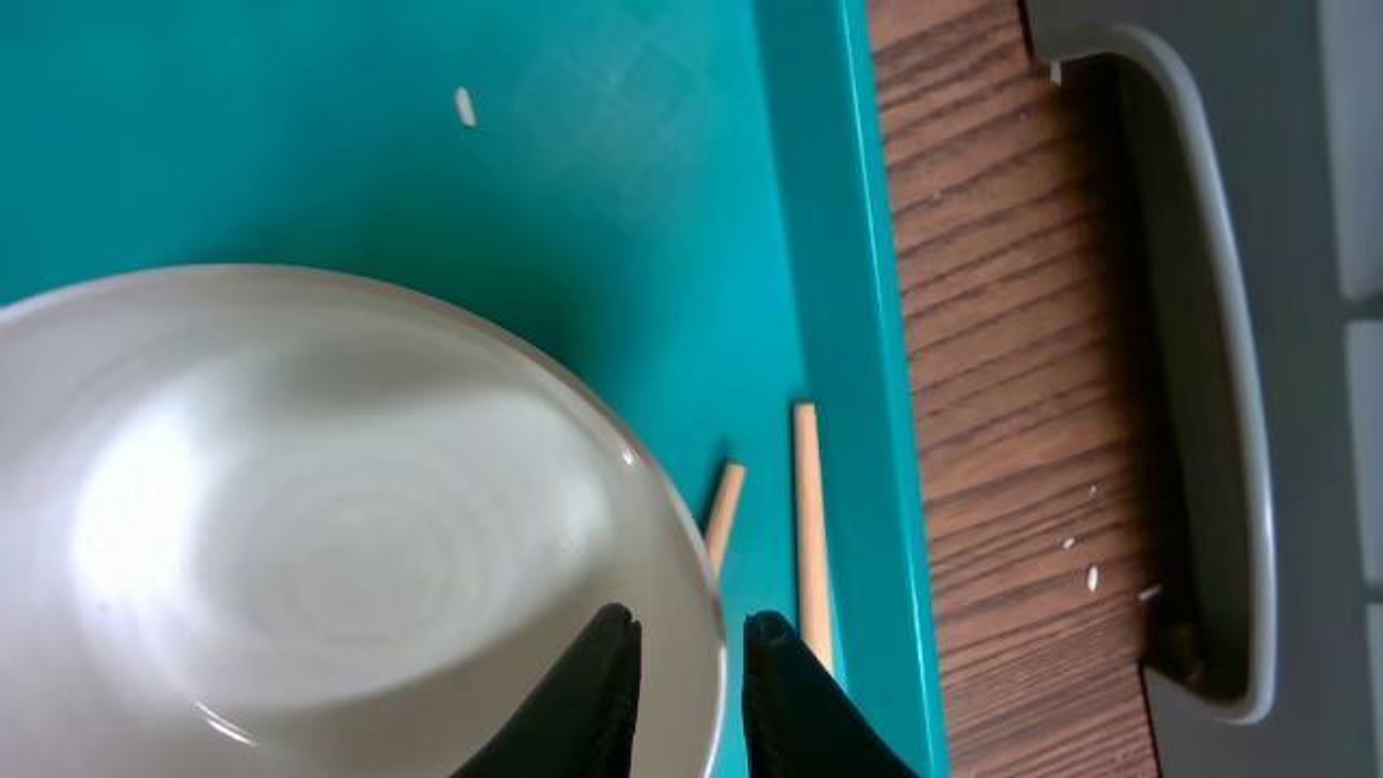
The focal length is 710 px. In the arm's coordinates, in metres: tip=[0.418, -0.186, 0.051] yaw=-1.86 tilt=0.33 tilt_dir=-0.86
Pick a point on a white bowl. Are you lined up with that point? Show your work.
White bowl: pixel (333, 506)
Spot straight below the gripper: (659, 559)
Error right in the image ~ -0.058 m
Error up in the image ~ 0.005 m
Image right, in the arm's axes = (cos(yaw), sin(yaw)) = (cos(-1.86), sin(-1.86)) = (-0.285, -0.958)
Image up, in the arm's axes = (-sin(yaw), cos(yaw)) = (0.958, -0.285)
Move = error right * image right + error up * image up = -0.058 * (-0.285, -0.958) + 0.005 * (0.958, -0.285) = (0.021, 0.054) m
Goal = tip + move = (0.418, -0.186) + (0.021, 0.054) = (0.439, -0.132) m
Length of the move = sqrt(0.021**2 + 0.054**2) = 0.058 m
Lined up (within 0.02 m)? 0.058 >= 0.02, so no
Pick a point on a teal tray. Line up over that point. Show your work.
Teal tray: pixel (645, 217)
Spot straight below the gripper: (659, 559)
Error right in the image ~ 0.000 m
Error up in the image ~ 0.059 m
Image right, in the arm's axes = (cos(yaw), sin(yaw)) = (cos(-1.86), sin(-1.86)) = (-0.285, -0.958)
Image up, in the arm's axes = (-sin(yaw), cos(yaw)) = (0.958, -0.285)
Move = error right * image right + error up * image up = 0.000 * (-0.285, -0.958) + 0.059 * (0.958, -0.285) = (0.057, -0.017) m
Goal = tip + move = (0.418, -0.186) + (0.057, -0.017) = (0.475, -0.203) m
Length of the move = sqrt(0.057**2 + (-0.017)**2) = 0.059 m
Lined up before moving (within 0.02 m)? 0.059 >= 0.02, so no
